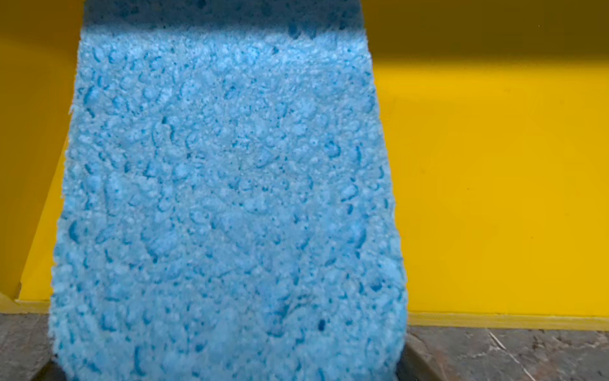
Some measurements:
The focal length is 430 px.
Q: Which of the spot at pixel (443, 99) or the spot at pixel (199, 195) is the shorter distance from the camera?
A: the spot at pixel (199, 195)
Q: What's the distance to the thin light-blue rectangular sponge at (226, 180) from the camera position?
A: 9.4 cm
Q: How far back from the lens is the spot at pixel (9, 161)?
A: 12.0 cm
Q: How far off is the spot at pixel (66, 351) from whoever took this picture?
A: 7.9 cm
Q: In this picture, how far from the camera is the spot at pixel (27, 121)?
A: 12.9 cm
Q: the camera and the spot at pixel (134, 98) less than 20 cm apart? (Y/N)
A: Y
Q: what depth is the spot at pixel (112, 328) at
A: 8.2 cm
